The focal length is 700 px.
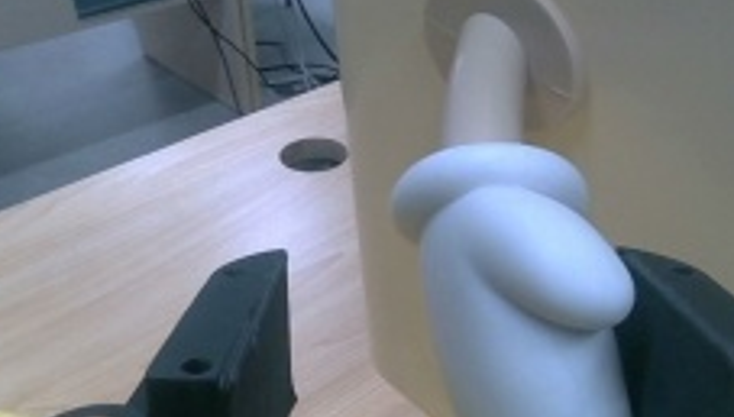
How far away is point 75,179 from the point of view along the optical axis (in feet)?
5.210

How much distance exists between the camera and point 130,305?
383 mm

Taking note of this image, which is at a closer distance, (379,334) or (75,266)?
(379,334)

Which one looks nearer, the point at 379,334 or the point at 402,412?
the point at 379,334

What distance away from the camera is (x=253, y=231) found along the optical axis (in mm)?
438

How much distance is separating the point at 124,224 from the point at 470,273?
37.8cm

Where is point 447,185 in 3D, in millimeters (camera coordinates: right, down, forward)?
(13, -4, 114)

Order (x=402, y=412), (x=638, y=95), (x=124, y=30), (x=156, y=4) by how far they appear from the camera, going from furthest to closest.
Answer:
(x=124, y=30), (x=156, y=4), (x=402, y=412), (x=638, y=95)

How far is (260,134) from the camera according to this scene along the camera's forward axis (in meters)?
0.542

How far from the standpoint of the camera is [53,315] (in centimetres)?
37.7

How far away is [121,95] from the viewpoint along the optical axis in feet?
6.312

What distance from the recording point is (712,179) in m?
0.130

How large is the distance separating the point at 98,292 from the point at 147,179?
0.118m

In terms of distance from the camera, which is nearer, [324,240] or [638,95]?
[638,95]

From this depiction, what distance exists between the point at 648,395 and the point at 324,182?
40.4 centimetres

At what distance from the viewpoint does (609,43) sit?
13.2 centimetres

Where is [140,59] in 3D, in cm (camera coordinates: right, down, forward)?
(-66.2, -43.2, 210.7)

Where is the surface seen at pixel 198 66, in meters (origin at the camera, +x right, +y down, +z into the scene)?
(-0.441, -0.370, 1.887)

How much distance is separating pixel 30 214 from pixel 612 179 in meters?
0.410

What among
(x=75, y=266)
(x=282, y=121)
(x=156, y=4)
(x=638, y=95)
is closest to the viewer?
(x=638, y=95)

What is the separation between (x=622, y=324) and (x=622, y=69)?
0.189 ft

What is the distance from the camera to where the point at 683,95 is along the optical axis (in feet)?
0.416

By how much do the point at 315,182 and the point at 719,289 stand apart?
407 millimetres
